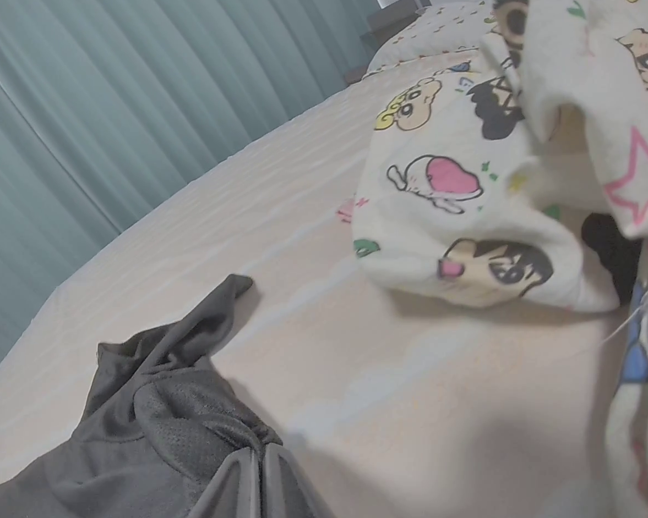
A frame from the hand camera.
<question>Distance from camera to the surface at x=186, y=173: does it exceed 30 inches?</question>
<answer>Yes.</answer>
<question>whats closer to the camera the surface at x=72, y=392 or the surface at x=188, y=341</question>
<answer>The surface at x=188, y=341.</answer>
<question>Need depth of the surface at x=301, y=105 from the camera. Round it.</question>
<answer>51 inches.</answer>
<question>Of the two, the surface at x=269, y=354 and the surface at x=295, y=163, which one is farther back?</question>
<answer>The surface at x=295, y=163.</answer>
<question>How far does the surface at x=472, y=484 lie from the point of view of this shot? Round it.</question>
<answer>3 inches.</answer>
<question>How far are the surface at x=72, y=392 and the surface at x=301, y=105 from each other? Round it.</question>
<answer>56 inches.</answer>
